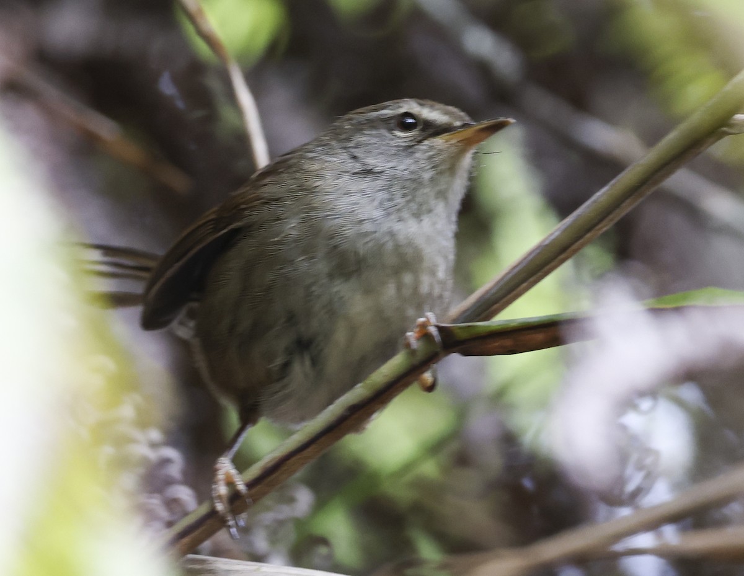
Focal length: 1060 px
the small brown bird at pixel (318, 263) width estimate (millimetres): 41
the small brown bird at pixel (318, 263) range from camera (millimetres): 189
